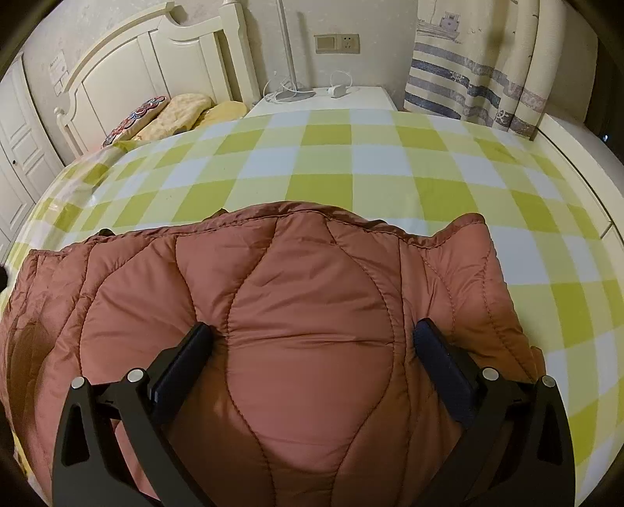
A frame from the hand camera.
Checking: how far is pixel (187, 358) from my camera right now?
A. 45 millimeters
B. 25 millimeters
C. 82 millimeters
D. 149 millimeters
C. 82 millimeters
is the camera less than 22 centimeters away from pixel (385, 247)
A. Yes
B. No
A. Yes
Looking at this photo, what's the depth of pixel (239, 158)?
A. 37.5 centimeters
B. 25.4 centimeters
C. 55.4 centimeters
B. 25.4 centimeters
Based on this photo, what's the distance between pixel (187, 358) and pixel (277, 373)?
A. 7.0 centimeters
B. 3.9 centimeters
B. 3.9 centimeters
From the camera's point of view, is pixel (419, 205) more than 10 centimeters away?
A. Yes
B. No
A. Yes
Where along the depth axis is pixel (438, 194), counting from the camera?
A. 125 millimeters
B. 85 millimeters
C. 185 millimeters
C. 185 millimeters
